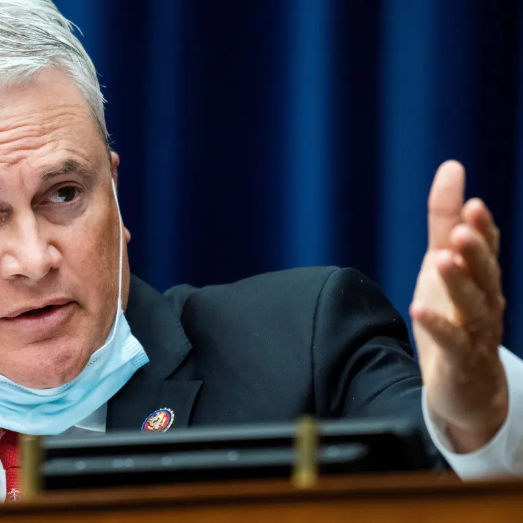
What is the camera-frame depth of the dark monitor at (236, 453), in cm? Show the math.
Edge pixels: (42, 463), (425, 444)
Real span across the view ≈ 22.8 cm
Span in the image = sqrt((425 - 42)^2 + (463 - 444)^2) = 383 px
Focal length ≈ 6090 px
Depth = focal length * real span / span in the image = 6090 * 22.8 / 383 = 362.5 cm
